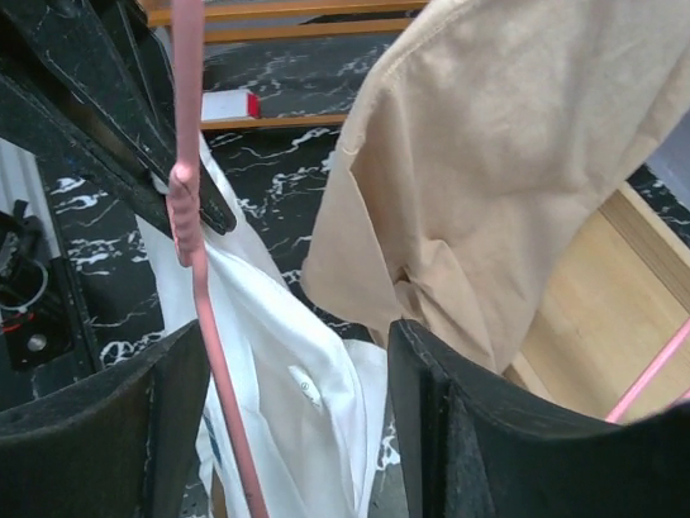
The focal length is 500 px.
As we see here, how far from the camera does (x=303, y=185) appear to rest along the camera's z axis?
0.641m

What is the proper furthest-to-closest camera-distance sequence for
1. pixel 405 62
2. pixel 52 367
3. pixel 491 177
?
pixel 52 367
pixel 491 177
pixel 405 62

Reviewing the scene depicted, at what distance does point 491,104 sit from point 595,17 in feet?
0.275

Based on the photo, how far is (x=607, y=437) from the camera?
45 mm

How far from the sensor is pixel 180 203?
106 millimetres

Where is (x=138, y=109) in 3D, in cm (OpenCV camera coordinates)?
(-5.7, -4.1, 13.6)

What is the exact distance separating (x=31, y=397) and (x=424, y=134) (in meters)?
0.506

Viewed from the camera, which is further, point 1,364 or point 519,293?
point 1,364

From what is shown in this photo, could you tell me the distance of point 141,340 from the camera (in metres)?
0.554

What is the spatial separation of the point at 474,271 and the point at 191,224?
40.3 centimetres

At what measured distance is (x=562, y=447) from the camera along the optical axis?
1.88 inches

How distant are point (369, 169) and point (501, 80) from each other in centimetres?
9.8

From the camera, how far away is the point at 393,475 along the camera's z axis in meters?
0.490

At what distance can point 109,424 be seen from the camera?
2.82 inches

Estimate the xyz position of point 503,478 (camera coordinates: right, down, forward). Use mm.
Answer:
(20, 27, 62)

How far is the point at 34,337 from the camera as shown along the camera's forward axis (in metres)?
0.549

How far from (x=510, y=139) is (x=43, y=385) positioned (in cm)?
53.2

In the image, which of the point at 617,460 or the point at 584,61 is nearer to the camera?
the point at 617,460

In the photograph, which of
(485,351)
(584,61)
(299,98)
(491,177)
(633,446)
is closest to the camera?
(633,446)

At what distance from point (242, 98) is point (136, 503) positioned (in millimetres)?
660

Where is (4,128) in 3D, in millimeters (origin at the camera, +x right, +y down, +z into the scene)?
(-89, -34, 126)

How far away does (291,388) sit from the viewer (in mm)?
204

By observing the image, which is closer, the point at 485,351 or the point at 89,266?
the point at 485,351
